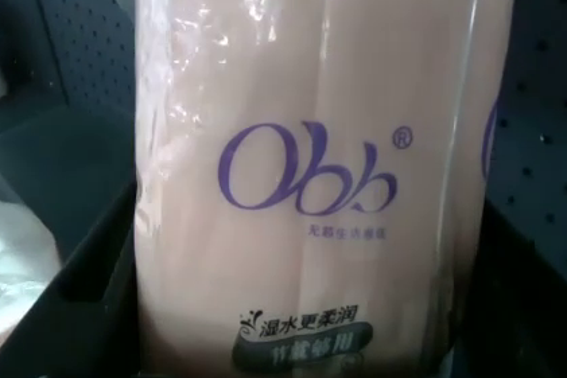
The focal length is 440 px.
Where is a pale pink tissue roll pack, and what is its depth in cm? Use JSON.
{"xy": [321, 47], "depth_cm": 6.3}
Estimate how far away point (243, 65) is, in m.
0.065
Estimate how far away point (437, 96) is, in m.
0.069
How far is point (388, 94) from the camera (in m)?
0.067
